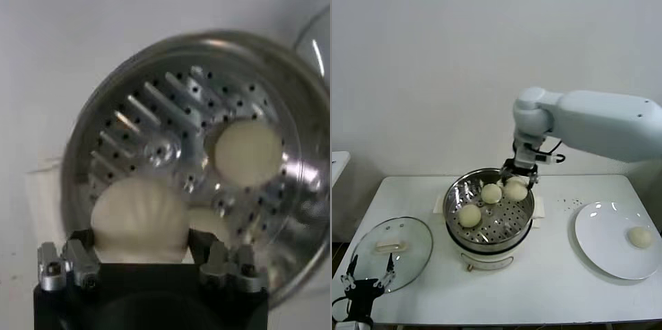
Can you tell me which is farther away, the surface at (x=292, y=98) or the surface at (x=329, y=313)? the surface at (x=329, y=313)
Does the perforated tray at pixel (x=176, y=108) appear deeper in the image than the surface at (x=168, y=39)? yes
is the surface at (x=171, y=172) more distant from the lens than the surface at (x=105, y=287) yes
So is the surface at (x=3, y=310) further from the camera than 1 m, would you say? no
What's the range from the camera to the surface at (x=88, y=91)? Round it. 0.46 m
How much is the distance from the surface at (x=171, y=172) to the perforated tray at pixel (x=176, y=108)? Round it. 0.08 m
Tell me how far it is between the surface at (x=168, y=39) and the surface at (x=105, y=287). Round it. 0.21 m
